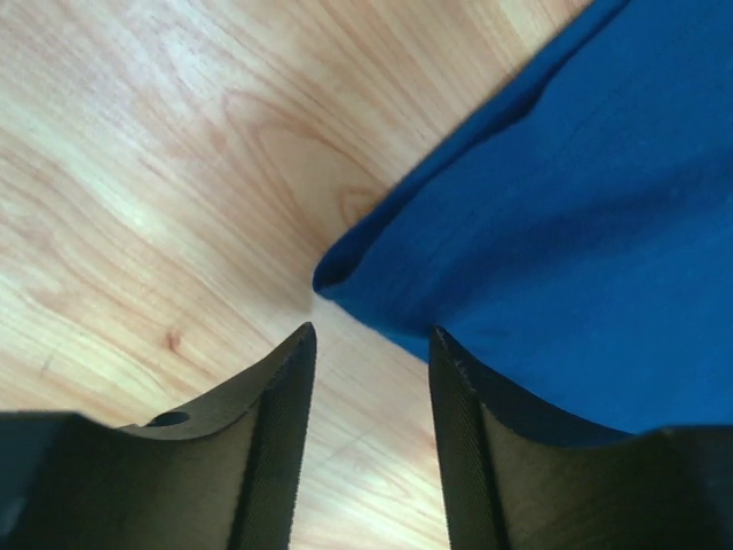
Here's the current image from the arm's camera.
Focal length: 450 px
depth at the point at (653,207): 16 cm
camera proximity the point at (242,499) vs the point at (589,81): the point at (242,499)
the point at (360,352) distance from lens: 17 cm
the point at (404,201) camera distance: 14 cm
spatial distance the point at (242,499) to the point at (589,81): 14 cm
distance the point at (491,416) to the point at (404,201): 8 cm
